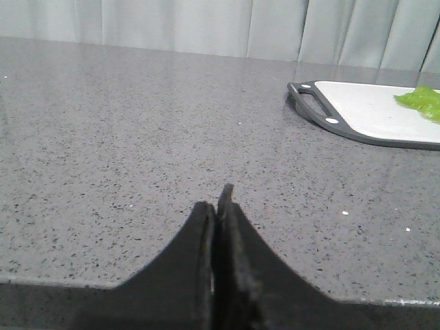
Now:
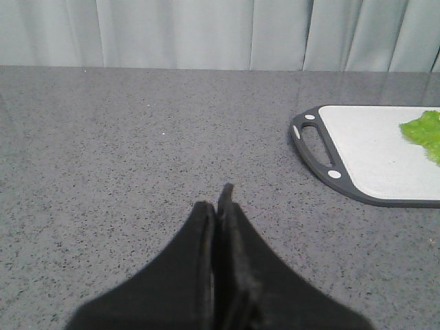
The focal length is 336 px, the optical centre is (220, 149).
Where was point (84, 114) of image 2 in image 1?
[79, 71]
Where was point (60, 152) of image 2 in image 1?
[51, 91]
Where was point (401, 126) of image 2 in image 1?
[395, 97]
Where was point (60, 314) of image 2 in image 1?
[38, 194]
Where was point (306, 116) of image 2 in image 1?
[302, 85]
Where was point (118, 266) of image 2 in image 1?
[106, 166]
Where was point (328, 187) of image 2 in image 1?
[325, 131]
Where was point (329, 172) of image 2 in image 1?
[327, 119]
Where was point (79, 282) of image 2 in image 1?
[62, 174]
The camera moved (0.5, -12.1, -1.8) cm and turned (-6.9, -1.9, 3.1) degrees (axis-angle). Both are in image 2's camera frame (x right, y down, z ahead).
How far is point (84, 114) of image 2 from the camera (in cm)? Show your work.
In image 1: (79, 71)
Lens distortion: small
Without the rotation = (79, 71) rotated by (6.9, 1.9, -3.1) degrees = (82, 36)
Parallax in y = 36 − 114 = -78 px
Pixels from centre = 36 − 149 = -113 px
Depth = (focal length × move down − pixels from centre × move ahead) / parallax = (336 × (-12.1) − (-113) × (-1.8)) / (-78) = (-4065.6 − 203.4) / (-78) = -4269 / (-78) = 54.7 cm
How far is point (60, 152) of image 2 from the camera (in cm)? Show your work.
In image 1: (51, 91)
Lens distortion: small
Without the rotation = (51, 91) rotated by (6.9, 1.9, -3.1) degrees = (56, 59)
Parallax in y = 59 − 152 = -93 px
Pixels from centre = 59 − 149 = -90 px
Depth = (focal length × move down − pixels from centre × move ahead) / parallax = (336 × (-12.1) − (-90) × (-1.8)) / (-93) = (-4065.6 − 162) / (-93) = -4227.6 / (-93) = 45.5 cm
